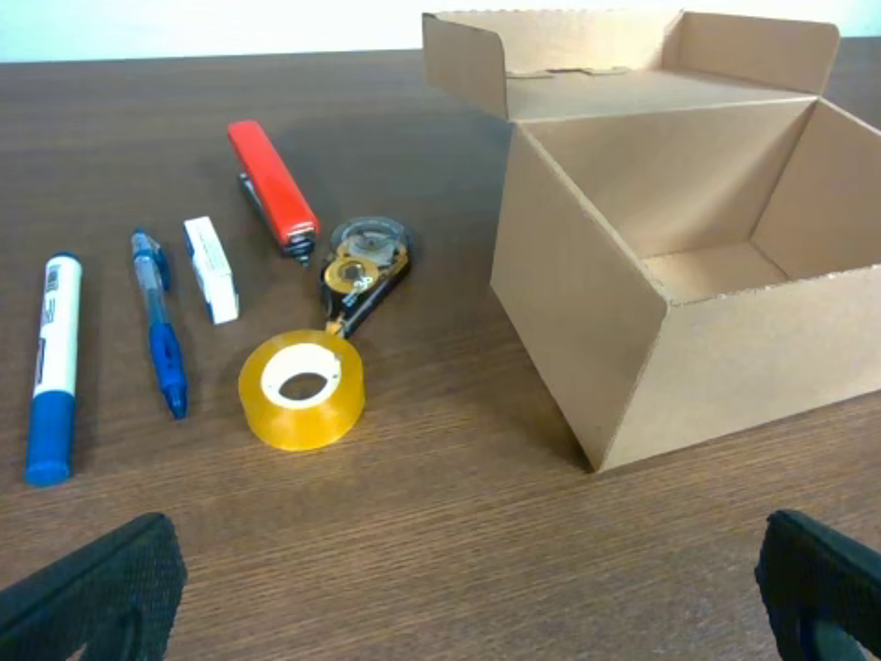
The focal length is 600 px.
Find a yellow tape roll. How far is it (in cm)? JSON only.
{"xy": [300, 423], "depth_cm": 25.1}
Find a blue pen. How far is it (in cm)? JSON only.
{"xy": [153, 272], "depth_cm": 31.4}
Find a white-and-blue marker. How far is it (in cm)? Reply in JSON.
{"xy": [50, 419], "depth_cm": 24.2}
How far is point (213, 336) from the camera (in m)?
0.300
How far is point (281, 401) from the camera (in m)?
0.254
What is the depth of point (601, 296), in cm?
23.0
